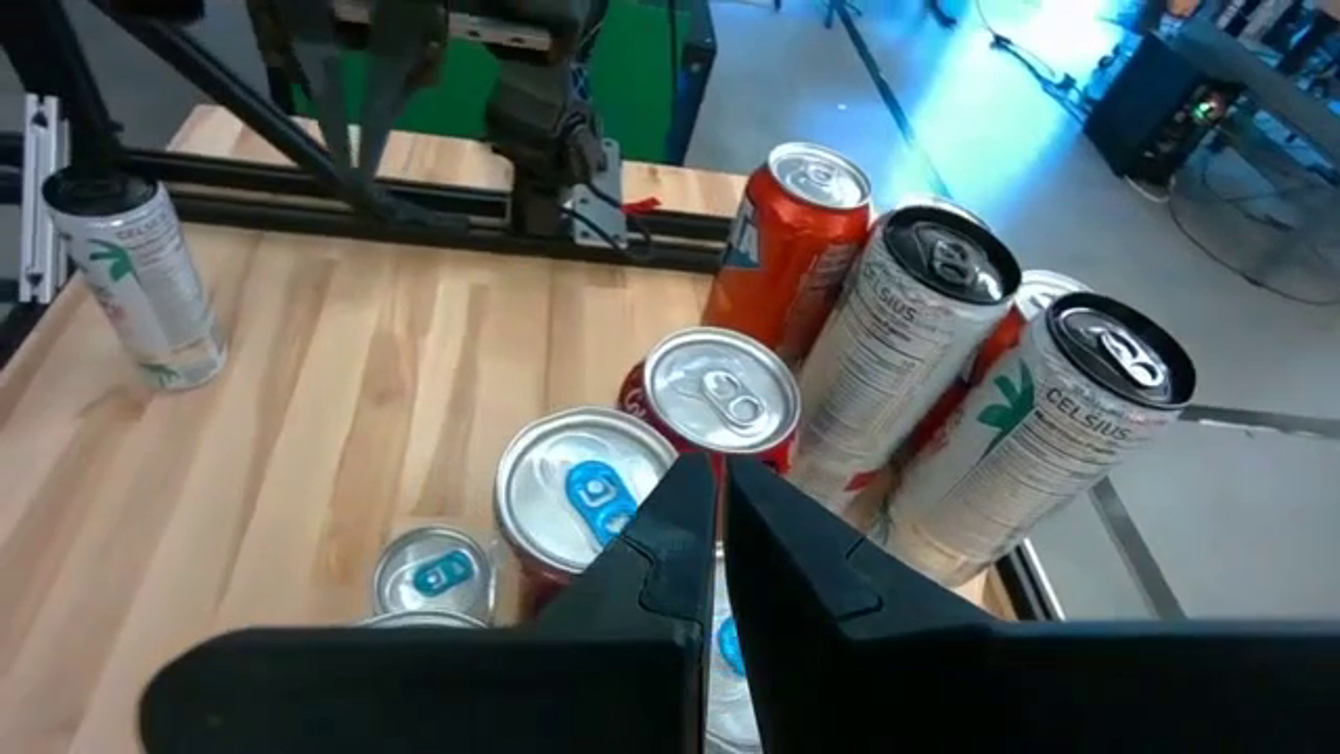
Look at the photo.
Distance of the white-and-green can near [114, 216] from the lens?
A. 78.3 cm
B. 37.9 cm
Answer: B. 37.9 cm
Looking at this picture, how long is the white-and-green can near [114, 216]?
A. 15.3 cm
B. 29.4 cm
Answer: A. 15.3 cm
how far apart the white-and-green can near [114, 216] and the red can near [802, 218]
A. 66.1 cm
B. 38.0 cm
Answer: B. 38.0 cm
Which is closer to where the photo was taken from, the red can near [802, 218] or the dark-topped can near [1085, 390]?
A. the dark-topped can
B. the red can
Answer: A. the dark-topped can
